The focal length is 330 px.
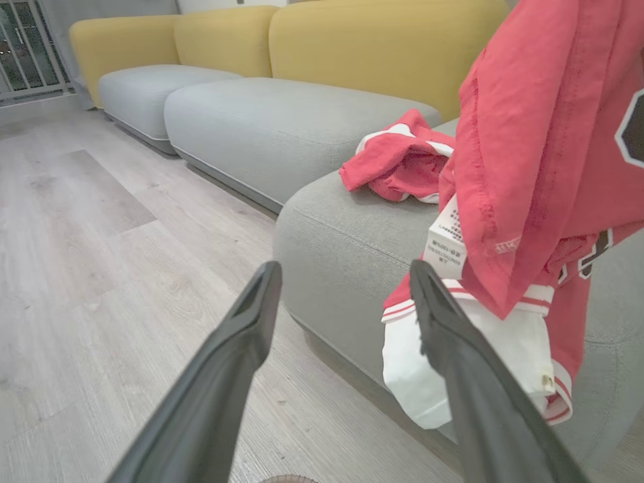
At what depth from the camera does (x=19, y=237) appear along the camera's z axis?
3.984 feet

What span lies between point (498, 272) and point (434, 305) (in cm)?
9.3

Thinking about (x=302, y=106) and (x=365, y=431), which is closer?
(x=365, y=431)

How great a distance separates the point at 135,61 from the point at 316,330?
2656 millimetres

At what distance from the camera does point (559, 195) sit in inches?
5.78

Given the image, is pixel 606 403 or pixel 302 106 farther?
pixel 302 106

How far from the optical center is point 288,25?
1.586 m

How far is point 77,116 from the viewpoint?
2.804 m

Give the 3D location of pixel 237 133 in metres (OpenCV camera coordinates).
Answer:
(-0.279, -0.360, 1.107)

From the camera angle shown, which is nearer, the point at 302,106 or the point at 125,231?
the point at 302,106

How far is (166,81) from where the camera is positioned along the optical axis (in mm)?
1687

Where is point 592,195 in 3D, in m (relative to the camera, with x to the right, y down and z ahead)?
(0.137, -0.023, 0.151)

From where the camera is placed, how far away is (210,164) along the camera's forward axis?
4.490 feet

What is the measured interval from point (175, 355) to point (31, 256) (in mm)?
743

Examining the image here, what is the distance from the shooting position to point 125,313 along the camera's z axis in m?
0.860

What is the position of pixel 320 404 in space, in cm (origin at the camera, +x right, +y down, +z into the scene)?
(-0.3, 30.5, 62.4)

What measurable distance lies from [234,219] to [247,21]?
1.249m

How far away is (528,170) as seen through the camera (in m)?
0.141

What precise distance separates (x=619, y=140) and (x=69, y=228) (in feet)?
5.021

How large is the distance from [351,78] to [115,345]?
126.4cm

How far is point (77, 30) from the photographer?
2224 mm

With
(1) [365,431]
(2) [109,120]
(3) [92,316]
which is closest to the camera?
(1) [365,431]

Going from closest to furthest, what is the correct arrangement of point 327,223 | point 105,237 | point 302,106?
point 327,223
point 302,106
point 105,237
